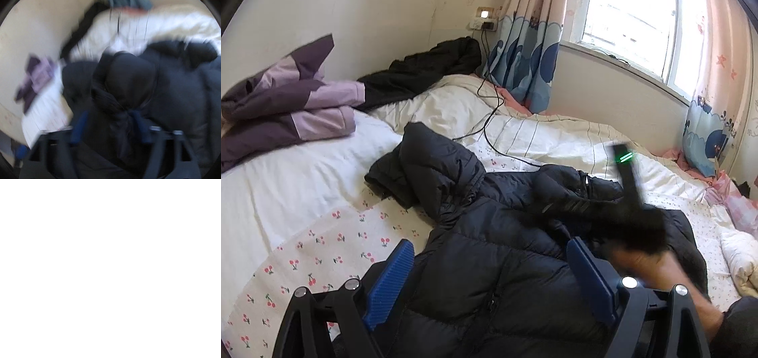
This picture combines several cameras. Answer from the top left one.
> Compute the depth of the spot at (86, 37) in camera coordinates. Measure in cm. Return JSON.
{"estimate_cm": 51.6}
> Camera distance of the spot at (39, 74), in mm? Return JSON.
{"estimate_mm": 331}
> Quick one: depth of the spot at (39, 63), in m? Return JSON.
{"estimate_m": 0.326}
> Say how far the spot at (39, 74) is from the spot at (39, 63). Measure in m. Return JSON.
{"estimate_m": 0.059}
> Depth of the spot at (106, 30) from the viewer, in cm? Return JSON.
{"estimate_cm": 44.6}
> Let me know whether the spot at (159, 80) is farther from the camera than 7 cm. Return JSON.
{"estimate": true}
